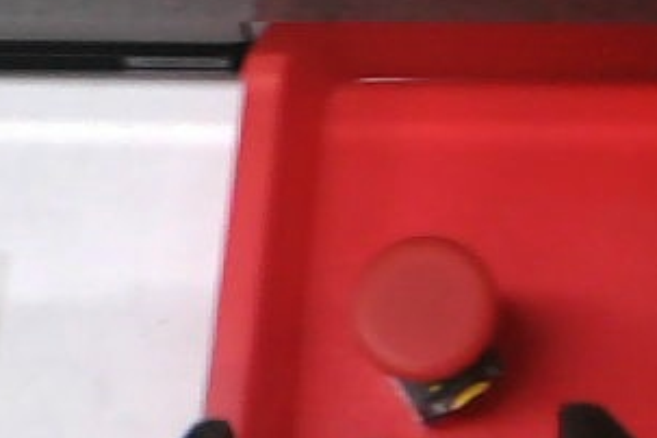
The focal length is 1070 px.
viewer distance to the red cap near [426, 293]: 27.2 cm.
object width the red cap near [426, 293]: 3.5 cm.
